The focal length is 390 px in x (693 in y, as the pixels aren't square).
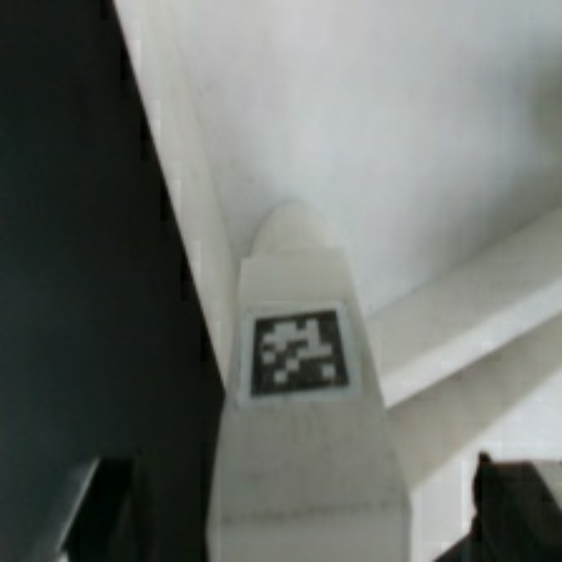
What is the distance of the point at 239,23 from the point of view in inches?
4.98

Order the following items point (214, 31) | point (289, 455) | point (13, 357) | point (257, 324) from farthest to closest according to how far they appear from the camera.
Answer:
point (13, 357) > point (214, 31) > point (257, 324) > point (289, 455)

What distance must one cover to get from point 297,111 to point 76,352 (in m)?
0.100

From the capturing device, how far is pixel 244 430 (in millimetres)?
71

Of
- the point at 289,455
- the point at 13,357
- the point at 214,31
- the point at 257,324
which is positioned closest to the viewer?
the point at 289,455

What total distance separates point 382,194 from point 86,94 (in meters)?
0.102

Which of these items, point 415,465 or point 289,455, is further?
point 415,465

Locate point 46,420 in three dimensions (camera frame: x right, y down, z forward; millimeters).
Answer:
(-96, 33, 161)

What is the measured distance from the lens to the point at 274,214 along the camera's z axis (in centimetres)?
13.7

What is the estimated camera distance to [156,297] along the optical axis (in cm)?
14.9

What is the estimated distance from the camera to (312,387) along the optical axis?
3.01 inches

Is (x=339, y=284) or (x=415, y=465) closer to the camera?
(x=339, y=284)

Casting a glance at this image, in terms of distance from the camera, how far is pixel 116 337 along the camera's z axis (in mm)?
153

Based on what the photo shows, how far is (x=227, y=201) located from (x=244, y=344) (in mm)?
58

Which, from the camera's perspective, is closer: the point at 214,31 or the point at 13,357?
the point at 214,31

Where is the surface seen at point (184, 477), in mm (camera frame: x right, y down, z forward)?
(-42, 48, 167)

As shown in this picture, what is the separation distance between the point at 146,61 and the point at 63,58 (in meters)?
0.049

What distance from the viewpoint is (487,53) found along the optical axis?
13.0 cm

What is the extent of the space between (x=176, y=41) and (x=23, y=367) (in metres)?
0.097

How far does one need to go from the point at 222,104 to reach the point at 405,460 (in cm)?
9.6

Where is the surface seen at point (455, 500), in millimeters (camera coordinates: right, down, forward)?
(59, 44, 138)

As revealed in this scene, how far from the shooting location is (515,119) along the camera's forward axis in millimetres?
134

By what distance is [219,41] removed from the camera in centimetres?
12.8
